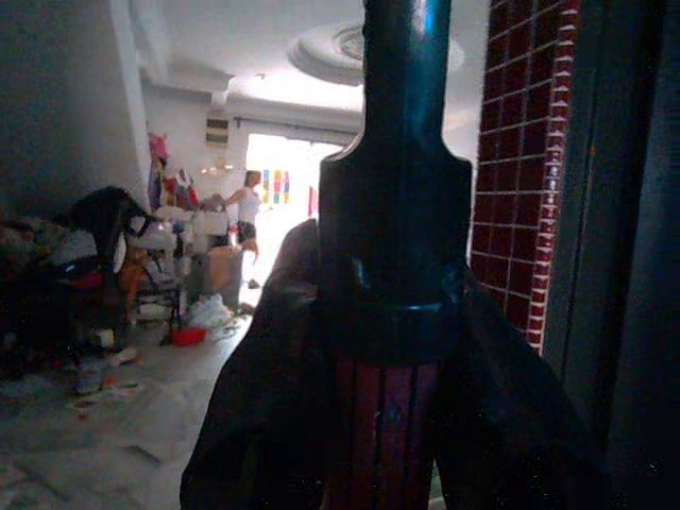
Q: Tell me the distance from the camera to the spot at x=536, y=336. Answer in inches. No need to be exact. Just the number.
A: 25
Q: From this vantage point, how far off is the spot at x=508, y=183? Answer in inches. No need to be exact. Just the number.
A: 26
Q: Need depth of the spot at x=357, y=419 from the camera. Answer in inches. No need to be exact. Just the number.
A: 3
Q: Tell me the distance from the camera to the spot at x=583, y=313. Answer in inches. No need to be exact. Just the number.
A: 25
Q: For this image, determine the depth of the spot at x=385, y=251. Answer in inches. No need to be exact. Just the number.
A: 2
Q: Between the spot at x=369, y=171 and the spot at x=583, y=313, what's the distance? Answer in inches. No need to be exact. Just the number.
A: 26
